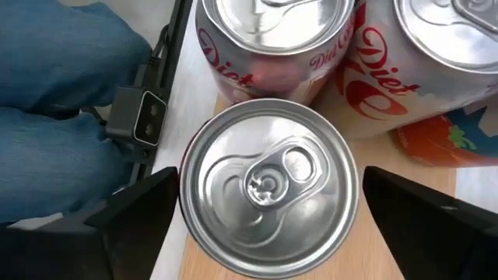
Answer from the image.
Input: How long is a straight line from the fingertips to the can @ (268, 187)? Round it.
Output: 0.02m away.
